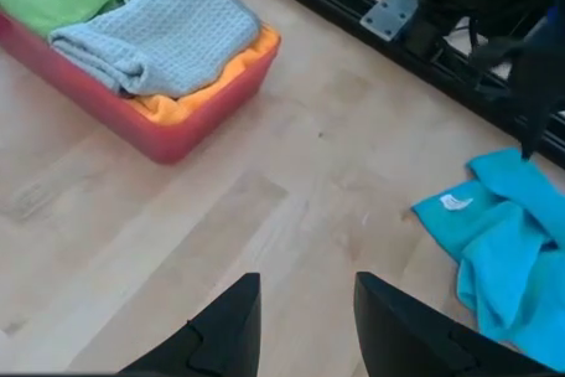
(1) How far does the arm still need to advance before the fingertips are even with the orange towel at <164, 109> (millimetres)?
Solution: about 247 millimetres
(2) In the image from the wrist camera, what shift lines the gripper up on the orange towel at <164, 109> (millimetres)?
Solution: left 102 millimetres; up 30 millimetres
(3) How does the arm need to move the fingertips, in the gripper frame, to reach the bright green towel at <45, 14> (millimetres)?
Solution: left 221 millimetres; up 111 millimetres; forward 311 millimetres
(4) How far sideways, vertically and forward or back is the pink-red rectangular plastic tray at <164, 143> from the tool tip (millimetres)?
Solution: left 108 millimetres; up 0 millimetres; forward 262 millimetres
